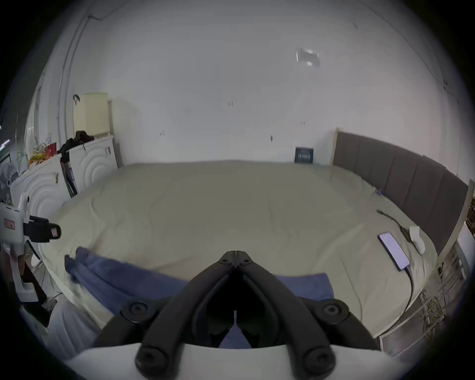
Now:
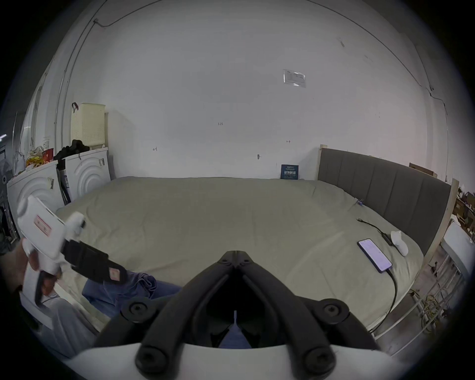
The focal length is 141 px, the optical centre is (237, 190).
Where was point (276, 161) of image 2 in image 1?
[290, 144]
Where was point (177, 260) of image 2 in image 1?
[186, 255]
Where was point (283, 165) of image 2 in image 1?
[297, 148]
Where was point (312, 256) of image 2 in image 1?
[334, 250]
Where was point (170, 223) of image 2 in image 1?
[179, 212]
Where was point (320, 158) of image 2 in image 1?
[336, 142]
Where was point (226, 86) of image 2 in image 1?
[236, 65]
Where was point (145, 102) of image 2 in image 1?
[149, 86]
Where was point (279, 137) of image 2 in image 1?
[294, 119]
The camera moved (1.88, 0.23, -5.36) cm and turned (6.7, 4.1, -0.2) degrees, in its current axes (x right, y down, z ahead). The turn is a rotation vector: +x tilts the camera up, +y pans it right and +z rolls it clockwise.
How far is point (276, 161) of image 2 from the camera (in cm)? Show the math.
Same point in image 1: (290, 144)
Lens distortion: small
Corrected for the turn = (290, 144) rotated by (-6.7, -4.1, 0.2) degrees = (278, 163)
Shift in x = 278 - 276 = 2 px, too small to triangulate
Depth by eye ~ 124.0 cm
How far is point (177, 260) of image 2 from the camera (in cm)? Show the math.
Same point in image 1: (186, 255)
Lens distortion: too large to triangulate
Depth by eye ~ 33.5 cm
